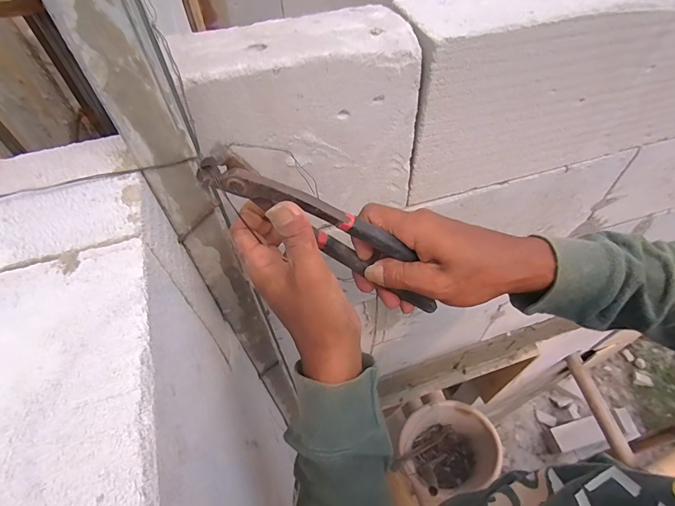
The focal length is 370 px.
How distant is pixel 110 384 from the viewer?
15.6cm

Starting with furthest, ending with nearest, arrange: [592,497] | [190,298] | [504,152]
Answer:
[504,152]
[592,497]
[190,298]

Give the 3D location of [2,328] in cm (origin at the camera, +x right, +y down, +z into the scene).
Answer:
(-15.4, 3.5, 17.2)

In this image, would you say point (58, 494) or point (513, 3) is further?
point (513, 3)

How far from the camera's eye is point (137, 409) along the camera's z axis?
0.496 feet

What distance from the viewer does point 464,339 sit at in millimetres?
963

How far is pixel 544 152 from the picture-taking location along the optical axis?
18.32 inches

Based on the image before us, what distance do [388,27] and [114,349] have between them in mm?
321

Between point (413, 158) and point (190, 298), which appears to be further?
point (413, 158)

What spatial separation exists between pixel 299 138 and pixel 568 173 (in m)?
0.390

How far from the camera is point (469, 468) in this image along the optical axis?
46.20 inches

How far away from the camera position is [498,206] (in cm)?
52.0

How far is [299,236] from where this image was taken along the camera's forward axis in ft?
0.770

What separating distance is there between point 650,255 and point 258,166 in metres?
0.312

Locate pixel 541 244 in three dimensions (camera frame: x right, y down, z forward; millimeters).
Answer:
(143, -6, 263)

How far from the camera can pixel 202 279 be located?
33.0cm

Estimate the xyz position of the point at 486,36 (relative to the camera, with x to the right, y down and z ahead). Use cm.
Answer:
(12.7, -18.4, 31.8)

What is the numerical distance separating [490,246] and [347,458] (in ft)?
0.584

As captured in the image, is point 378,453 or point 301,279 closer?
point 301,279

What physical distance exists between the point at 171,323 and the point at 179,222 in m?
0.093

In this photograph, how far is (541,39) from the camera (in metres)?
0.338

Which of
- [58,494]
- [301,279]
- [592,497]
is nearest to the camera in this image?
[58,494]

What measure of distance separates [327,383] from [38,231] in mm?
191
